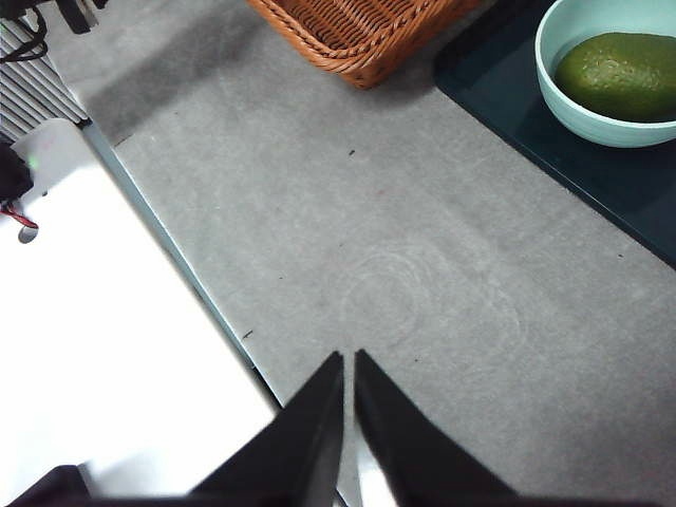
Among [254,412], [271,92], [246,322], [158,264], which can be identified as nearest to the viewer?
[254,412]

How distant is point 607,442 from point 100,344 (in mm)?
338

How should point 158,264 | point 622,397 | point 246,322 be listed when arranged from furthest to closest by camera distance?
point 158,264, point 246,322, point 622,397

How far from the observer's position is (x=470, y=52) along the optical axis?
374 mm

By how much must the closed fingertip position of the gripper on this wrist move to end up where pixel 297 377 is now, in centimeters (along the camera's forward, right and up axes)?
(18.9, -3.3, -5.3)

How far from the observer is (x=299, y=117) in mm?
390

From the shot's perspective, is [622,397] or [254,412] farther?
[254,412]

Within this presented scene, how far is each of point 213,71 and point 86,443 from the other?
315 mm

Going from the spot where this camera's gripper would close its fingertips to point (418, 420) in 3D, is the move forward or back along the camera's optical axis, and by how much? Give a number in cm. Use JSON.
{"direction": "back", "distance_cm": 3.7}

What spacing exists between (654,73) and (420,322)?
0.20 metres

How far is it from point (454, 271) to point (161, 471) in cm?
23.0

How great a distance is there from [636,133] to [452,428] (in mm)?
200

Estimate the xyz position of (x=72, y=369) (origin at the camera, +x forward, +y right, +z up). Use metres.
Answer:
(0.349, -0.199, -0.085)

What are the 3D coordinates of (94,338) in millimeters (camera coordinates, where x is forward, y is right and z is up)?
(354, -186, -64)

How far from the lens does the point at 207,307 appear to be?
34.6 centimetres

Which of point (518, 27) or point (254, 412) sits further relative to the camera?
point (518, 27)

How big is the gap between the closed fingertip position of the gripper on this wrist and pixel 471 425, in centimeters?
18.9

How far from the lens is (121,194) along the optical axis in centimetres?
39.8

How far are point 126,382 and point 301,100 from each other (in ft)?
0.83

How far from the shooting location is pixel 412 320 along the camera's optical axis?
1.019ft

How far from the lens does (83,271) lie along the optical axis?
0.38 m

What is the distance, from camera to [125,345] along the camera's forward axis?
0.35 meters

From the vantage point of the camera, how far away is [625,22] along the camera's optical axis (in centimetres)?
32.0

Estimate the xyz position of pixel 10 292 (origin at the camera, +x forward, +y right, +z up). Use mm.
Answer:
(386, -272, -32)

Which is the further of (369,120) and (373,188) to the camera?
(369,120)

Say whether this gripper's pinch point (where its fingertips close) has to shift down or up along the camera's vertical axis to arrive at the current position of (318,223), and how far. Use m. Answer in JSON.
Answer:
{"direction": "up", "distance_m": 0.051}

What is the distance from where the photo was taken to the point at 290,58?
0.41 m
